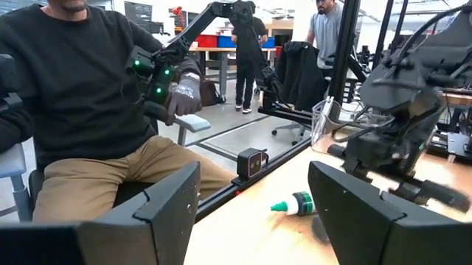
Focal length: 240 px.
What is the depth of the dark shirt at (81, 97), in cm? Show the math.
True span ≈ 36.8 cm
Edges: (81, 21), (81, 157)
Span in pixels = 157 - 21 = 136 px
Depth = focal length × true span / span in pixels = 240 × 36.8 / 136 = 64.9 cm
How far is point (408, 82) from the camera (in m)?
0.267
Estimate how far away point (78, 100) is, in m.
0.630
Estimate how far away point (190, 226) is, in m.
0.092
